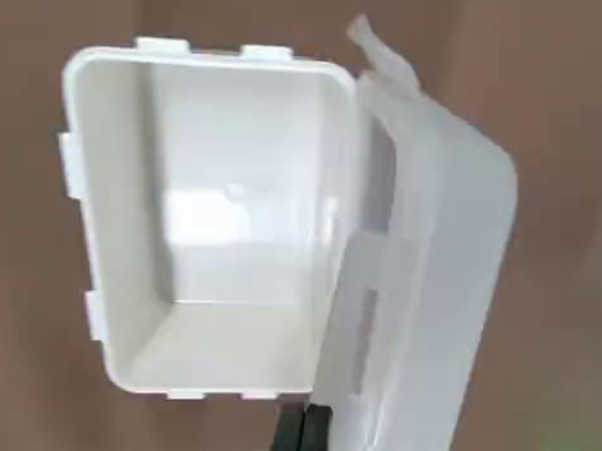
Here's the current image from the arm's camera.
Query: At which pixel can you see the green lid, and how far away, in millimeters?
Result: I don't see a green lid.
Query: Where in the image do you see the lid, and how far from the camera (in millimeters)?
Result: (x=426, y=288), 137 millimeters
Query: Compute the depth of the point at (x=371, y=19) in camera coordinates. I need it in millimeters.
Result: 341 millimeters
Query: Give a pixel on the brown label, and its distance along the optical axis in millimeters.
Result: There isn't a brown label in this view.
